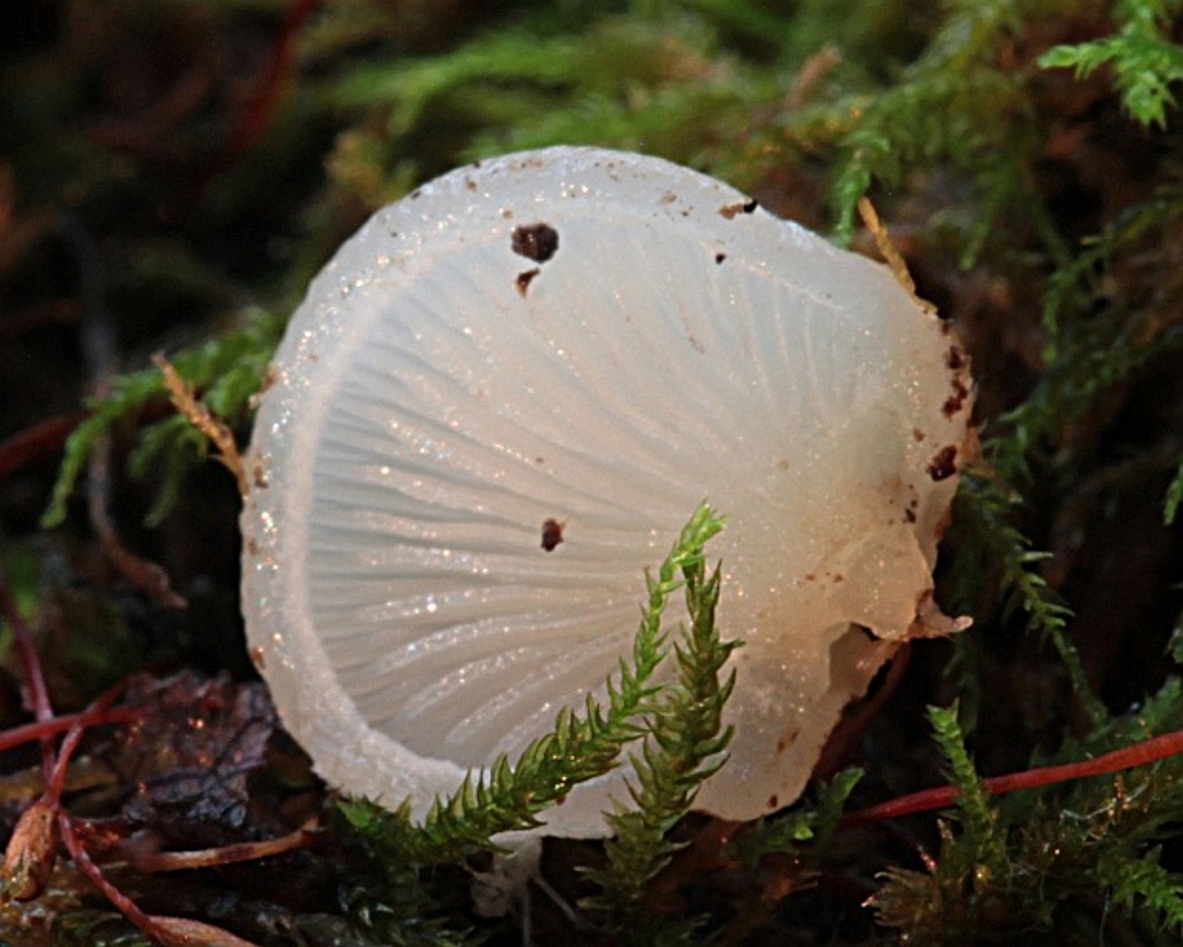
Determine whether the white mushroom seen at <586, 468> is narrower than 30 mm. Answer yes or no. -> Yes.
